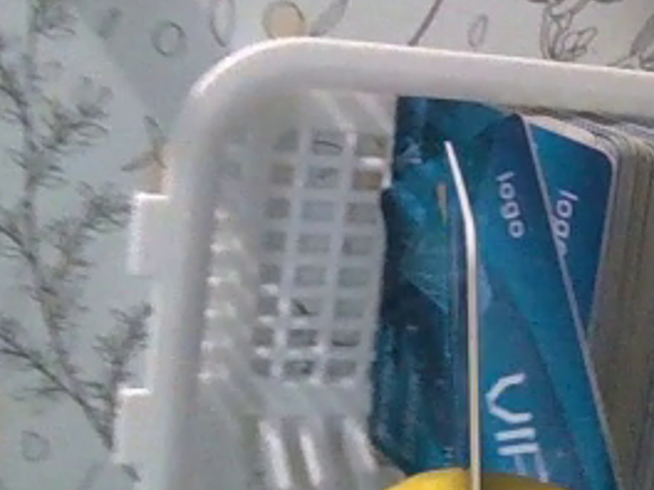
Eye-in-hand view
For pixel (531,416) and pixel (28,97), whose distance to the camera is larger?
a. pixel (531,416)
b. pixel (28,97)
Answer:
b
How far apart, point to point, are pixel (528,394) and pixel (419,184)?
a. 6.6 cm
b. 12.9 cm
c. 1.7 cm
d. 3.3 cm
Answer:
a
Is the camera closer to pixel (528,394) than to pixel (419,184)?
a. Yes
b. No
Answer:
a
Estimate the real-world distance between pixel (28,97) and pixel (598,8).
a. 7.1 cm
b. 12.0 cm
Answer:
b
